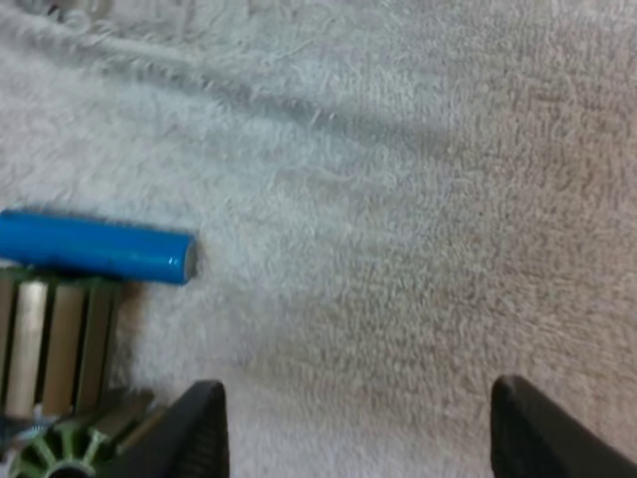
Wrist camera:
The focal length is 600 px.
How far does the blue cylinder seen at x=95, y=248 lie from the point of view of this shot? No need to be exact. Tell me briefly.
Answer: The blue cylinder seen at x=95, y=248 is at a depth of 20 cm.
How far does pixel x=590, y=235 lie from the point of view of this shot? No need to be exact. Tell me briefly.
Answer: Pixel x=590, y=235 is at a depth of 21 cm.
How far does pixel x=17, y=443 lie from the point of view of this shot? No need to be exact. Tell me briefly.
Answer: Pixel x=17, y=443 is at a depth of 21 cm.
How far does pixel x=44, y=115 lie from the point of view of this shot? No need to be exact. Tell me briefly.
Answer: Pixel x=44, y=115 is at a depth of 22 cm.
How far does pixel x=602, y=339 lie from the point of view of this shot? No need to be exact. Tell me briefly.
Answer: Pixel x=602, y=339 is at a depth of 21 cm.
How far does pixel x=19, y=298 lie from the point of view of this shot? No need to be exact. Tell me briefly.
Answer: Pixel x=19, y=298 is at a depth of 18 cm.
